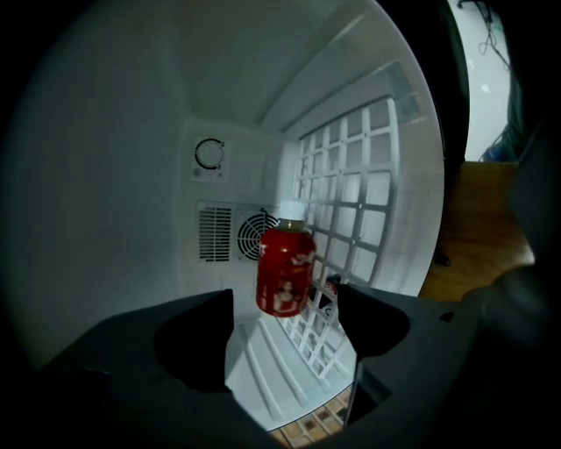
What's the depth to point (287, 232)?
137mm
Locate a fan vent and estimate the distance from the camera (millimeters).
(249, 234), 214mm
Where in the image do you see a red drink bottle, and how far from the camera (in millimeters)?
(287, 272), 129mm
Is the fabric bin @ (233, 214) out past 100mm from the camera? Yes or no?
no fabric bin in this image
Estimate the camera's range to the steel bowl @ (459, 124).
no steel bowl in view
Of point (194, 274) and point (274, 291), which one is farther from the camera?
point (194, 274)
